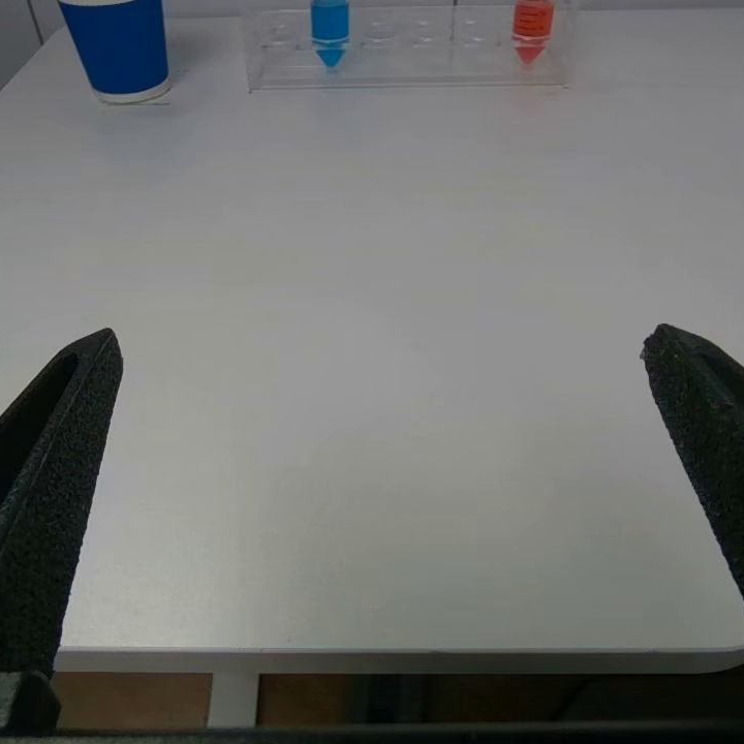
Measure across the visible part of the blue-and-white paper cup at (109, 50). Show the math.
Real size ≈ 6.0 cm
Opposite edges: (79, 53), (165, 45)
Size in the image = √((165 − 79)² + (53 − 45)²) = 86 px
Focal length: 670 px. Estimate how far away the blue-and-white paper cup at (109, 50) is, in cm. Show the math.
Distance from the camera = focal length × real size ÷ size in the image = 670 × 6.0 ÷ 86 = 46.7 cm
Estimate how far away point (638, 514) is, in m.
0.245
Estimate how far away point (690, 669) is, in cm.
21.0
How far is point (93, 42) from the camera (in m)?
0.459
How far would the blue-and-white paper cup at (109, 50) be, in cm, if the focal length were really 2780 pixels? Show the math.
Distance from the camera = focal length × real size ÷ size in the image = 2780 × 6.0 ÷ 86 = 194.0 cm
